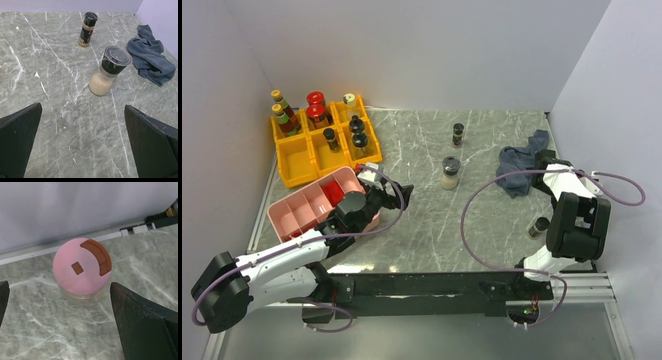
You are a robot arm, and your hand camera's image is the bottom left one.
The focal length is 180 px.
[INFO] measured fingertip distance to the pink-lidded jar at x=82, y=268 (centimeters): 3
